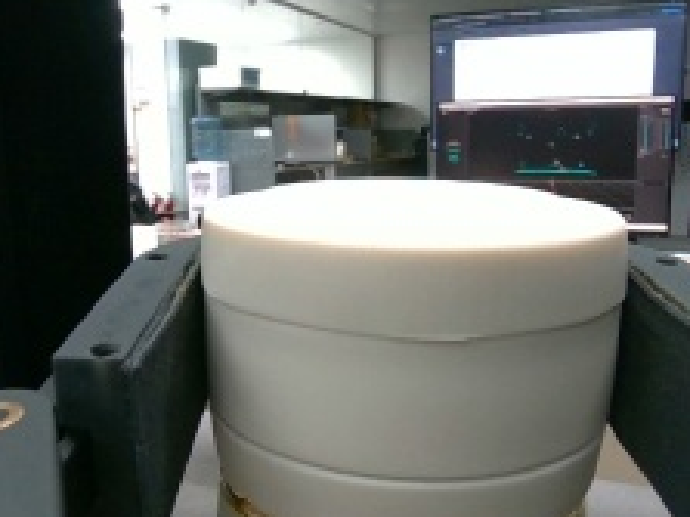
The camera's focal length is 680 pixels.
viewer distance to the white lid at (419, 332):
6.6 centimeters
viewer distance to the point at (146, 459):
7.1 centimeters
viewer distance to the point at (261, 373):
7.4 centimeters
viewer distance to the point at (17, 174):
129.6 centimeters
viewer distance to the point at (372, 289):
6.6 centimeters
